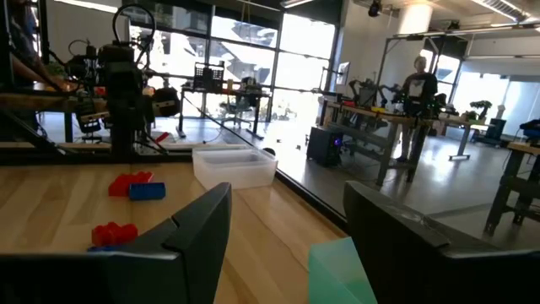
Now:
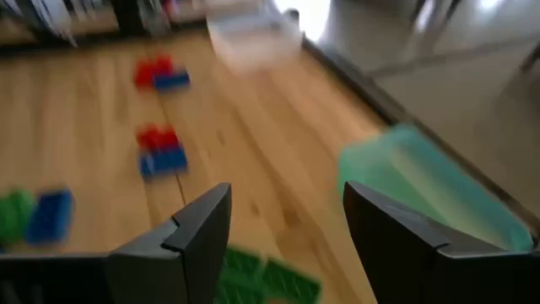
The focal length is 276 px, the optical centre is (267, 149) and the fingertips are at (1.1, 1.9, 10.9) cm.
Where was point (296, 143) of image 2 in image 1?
[264, 255]
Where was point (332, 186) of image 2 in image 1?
[304, 297]
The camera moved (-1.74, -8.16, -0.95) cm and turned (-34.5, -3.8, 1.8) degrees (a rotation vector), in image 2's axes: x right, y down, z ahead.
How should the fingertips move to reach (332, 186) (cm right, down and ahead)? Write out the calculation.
In image 1: (304, 297)
Lens distortion: small
Without the rotation = (304, 297) rotated by (34.5, 3.8, -1.8) degrees = (320, 118)
Shift in y = 118 − 186 = -68 px
Pixels from centre = 118 − 149 = -31 px
Depth = (focal length × move down − pixels from centre × move ahead) ÷ shift = (276 × (-8.16) − (-31) × (-0.95)) ÷ (-68) = (-2252.16 − 29.45) ÷ (-68) = -2281.61 ÷ (-68) = 33.6 cm
Right of the camera = (x − centre x) × depth ÷ focal length = (332 − 267) × 33.6 ÷ 276 = 7.9 cm
Down from the camera = (y − centre y) × depth ÷ focal length = (186 − 149) × 33.6 ÷ 276 = 4.5 cm
From the fingertips = (right, down, depth) − fingertips = (7.9, 4.5, 33.6) − (1.1, 1.9, 10.9) = (6.8, 2.6, 22.7) cm
Between the fingers? no
